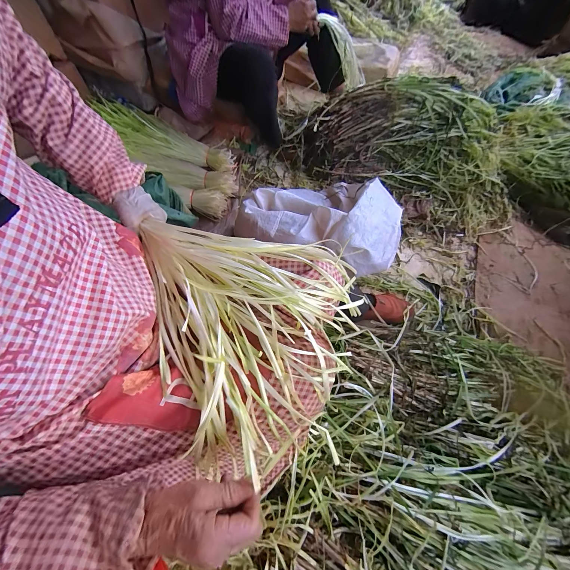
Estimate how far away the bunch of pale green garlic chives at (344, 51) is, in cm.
97.9
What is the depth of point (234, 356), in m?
0.323
